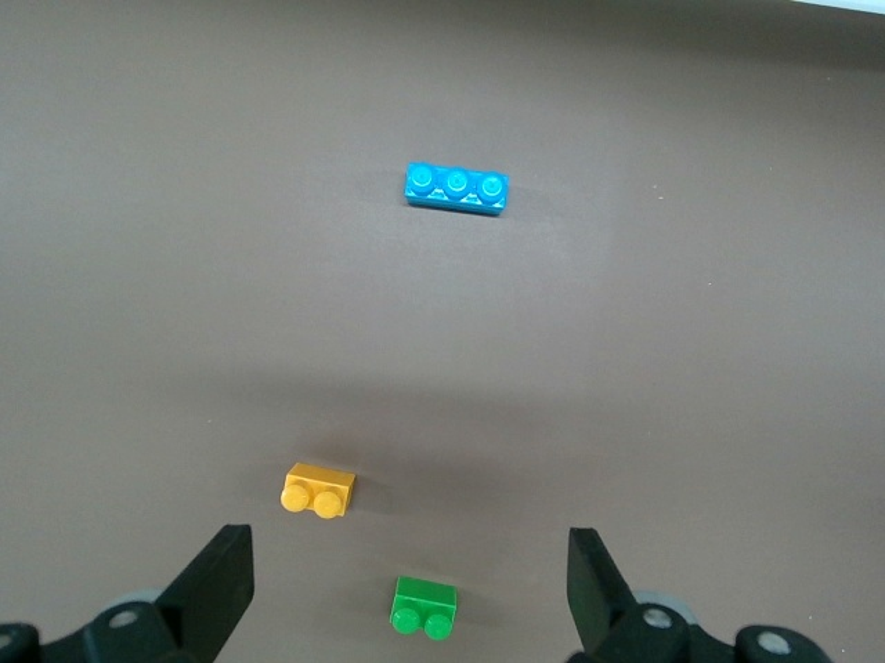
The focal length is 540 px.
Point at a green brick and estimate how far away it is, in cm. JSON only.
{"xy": [425, 604], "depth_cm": 53.0}
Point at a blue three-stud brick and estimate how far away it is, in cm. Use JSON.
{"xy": [450, 187], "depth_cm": 48.6}
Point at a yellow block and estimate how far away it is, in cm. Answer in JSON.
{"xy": [318, 489], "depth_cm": 51.7}
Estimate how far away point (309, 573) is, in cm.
56.8
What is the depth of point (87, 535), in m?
0.560
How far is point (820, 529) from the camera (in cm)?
57.5
